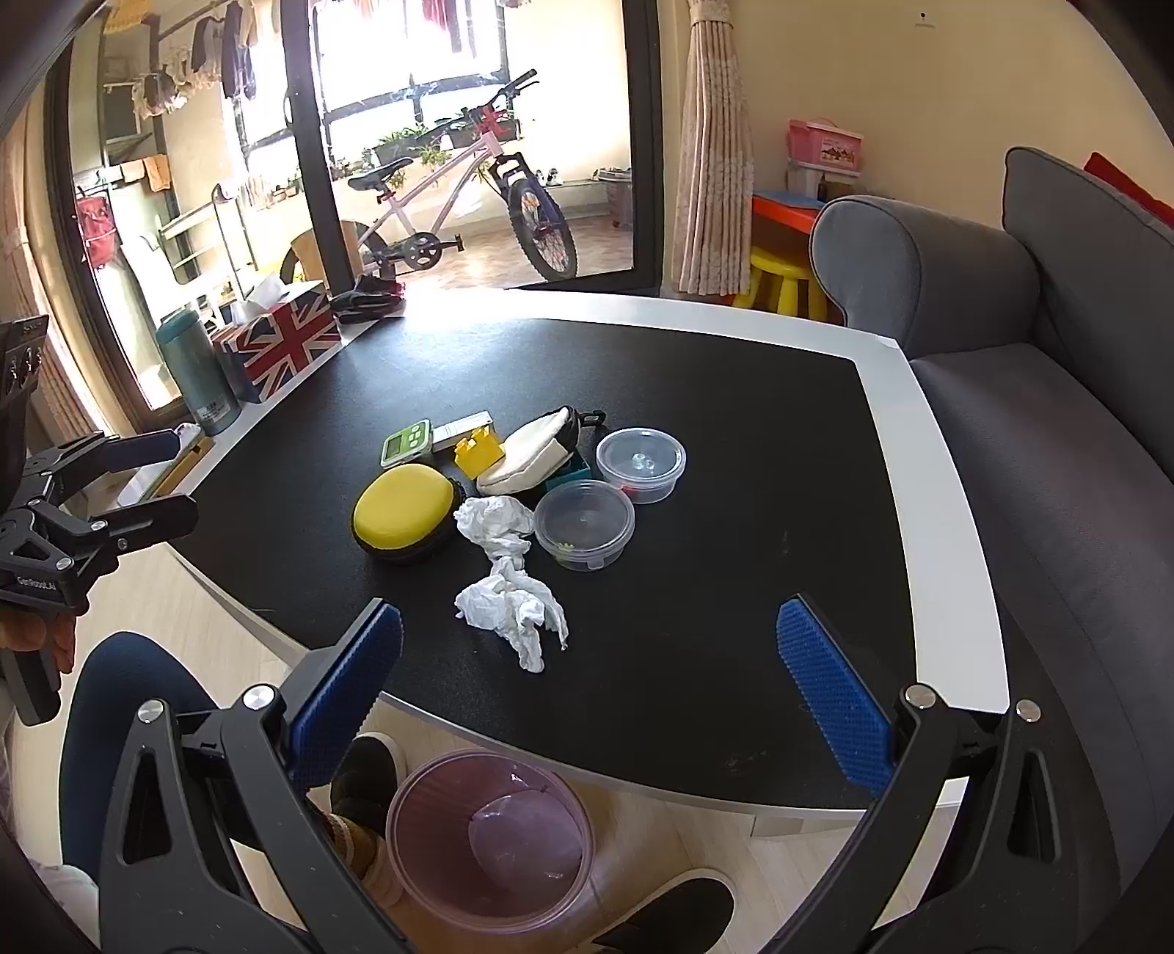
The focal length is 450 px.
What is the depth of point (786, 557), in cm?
26.3
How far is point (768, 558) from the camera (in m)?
0.26
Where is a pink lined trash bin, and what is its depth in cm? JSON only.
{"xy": [491, 839], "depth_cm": 45.3}
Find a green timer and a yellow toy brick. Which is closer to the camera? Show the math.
Green timer: at (405, 445), depth ≈ 34.8 cm
Yellow toy brick: at (478, 452), depth ≈ 30.8 cm
Compare the depths: 30.8 < 34.8
Closer to the camera: yellow toy brick
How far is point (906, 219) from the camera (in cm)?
41.1
